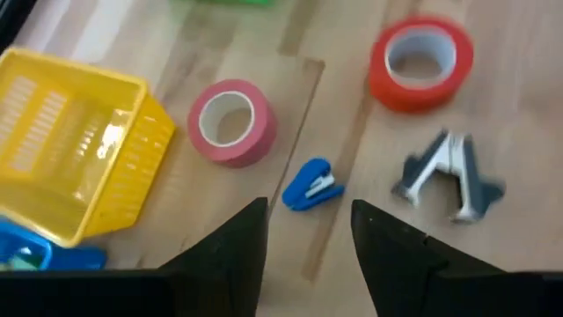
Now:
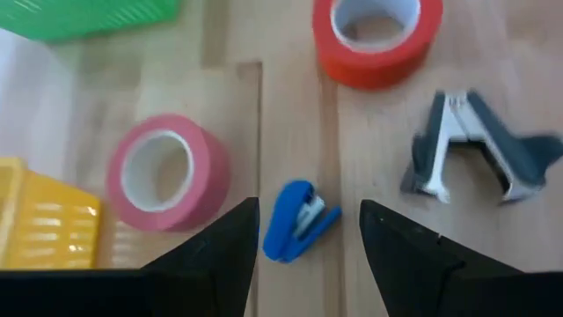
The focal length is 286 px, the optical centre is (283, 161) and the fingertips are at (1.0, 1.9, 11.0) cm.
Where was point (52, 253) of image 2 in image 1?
[141, 150]
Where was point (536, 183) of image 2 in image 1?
[478, 216]
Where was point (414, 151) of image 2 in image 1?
[405, 167]
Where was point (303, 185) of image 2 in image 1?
[324, 163]
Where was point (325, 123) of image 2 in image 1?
[355, 125]
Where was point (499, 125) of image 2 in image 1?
[474, 169]
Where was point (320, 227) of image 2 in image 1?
[326, 195]
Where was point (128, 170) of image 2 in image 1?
[206, 112]
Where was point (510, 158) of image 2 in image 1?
[471, 194]
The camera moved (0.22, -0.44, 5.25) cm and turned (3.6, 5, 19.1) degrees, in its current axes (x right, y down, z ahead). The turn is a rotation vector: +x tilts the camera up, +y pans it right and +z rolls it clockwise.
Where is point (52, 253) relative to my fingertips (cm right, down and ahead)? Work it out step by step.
Match in image 1: (141, 150)
Lens distortion: small
Without the rotation = (141, 150) rotated by (-3.6, -5, -19.1) degrees = (116, 221)
Shift in x = 116 − 52 = 64 px
Pixels from centre = 116 − 283 = -167 px
Depth = (focal length × move right − pixels from centre × move ahead) / shift = (286 × 0.22 − (-167) × 5.25) / 64 = (62.92 − (-876.75)) / 64 = 939.67 / 64 = 14.7 cm
Right of the camera ≈ -12.1 cm
Down from the camera ≈ 4.8 cm
From the fingertips = (right, down, depth) − fingertips = (-12.1, 4.8, 14.7) − (1.0, 1.9, 11.0) = (-13.1, 2.9, 3.7) cm
Between the fingers? no
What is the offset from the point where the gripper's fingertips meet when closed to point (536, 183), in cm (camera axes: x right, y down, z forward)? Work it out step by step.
Match in image 1: (478, 216)
Lens distortion: small
Without the rotation = (478, 216) rotated by (-3.6, -5, -19.1) degrees = (454, 171)
Shift in x = 454 − 536 = -82 px
Pixels from centre = 454 − 283 = 171 px
Depth = (focal length × move right − pixels from centre × move ahead) / shift = (286 × 0.22 − 171 × 5.25) / (-82) = (62.92 − 897.75) / (-82) = -834.83 / (-82) = 10.2 cm
Right of the camera = (x − centre x) × depth / focal length = (536 − 283) × 10.2 / 286 = 9.0 cm
Down from the camera = (y − centre y) × depth / focal length = (183 − 161) × 10.2 / 286 = 0.8 cm
From the fingertips = (right, down, depth) − fingertips = (9.0, 0.8, 10.2) − (1.0, 1.9, 11.0) = (8.0, -1.1, -0.8) cm
Between the fingers? no
